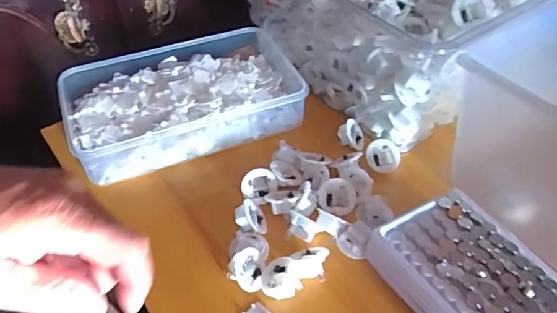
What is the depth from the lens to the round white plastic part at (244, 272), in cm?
37.5
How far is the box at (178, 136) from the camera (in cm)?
51.1
